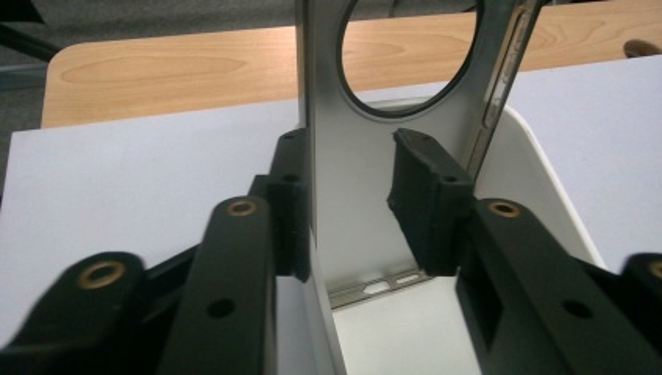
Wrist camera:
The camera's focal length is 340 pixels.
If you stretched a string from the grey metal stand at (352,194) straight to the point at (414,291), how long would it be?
About 8.5cm
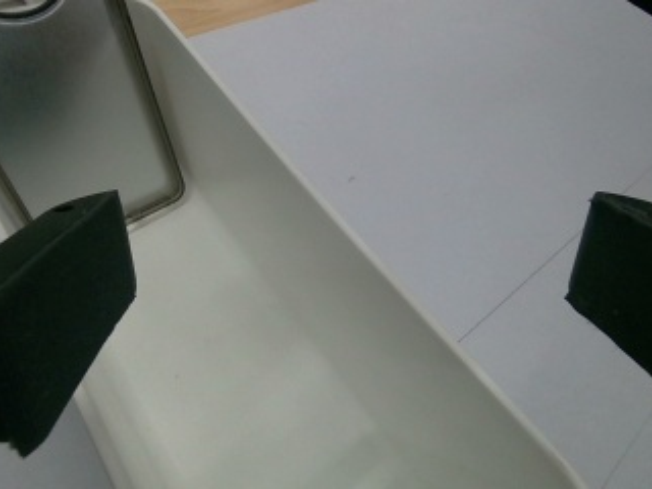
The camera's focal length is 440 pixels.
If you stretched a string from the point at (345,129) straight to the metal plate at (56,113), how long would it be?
About 18.1cm
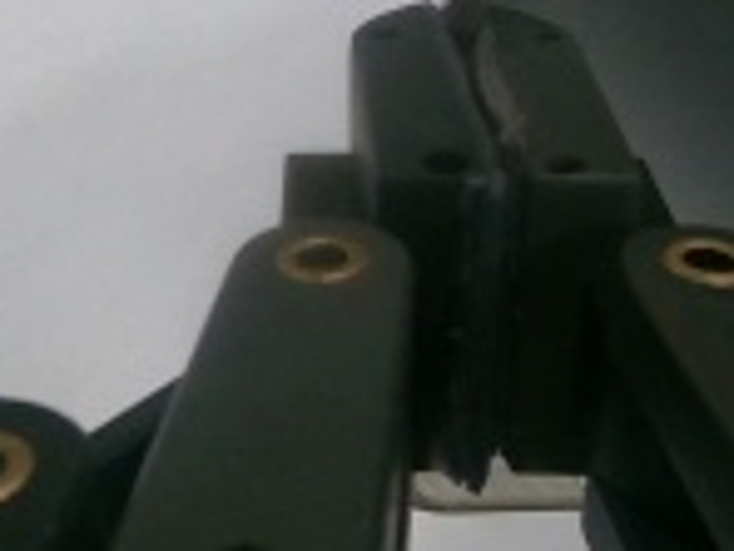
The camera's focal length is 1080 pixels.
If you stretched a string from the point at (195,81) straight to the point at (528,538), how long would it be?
About 13.4cm
